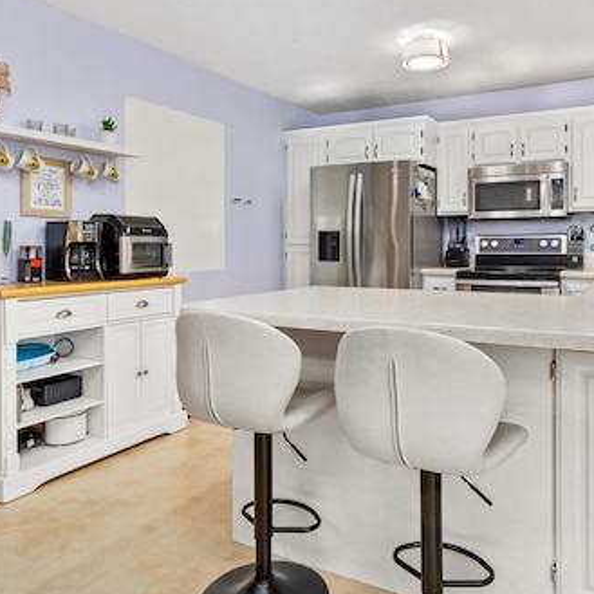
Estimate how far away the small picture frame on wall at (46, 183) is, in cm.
311.5
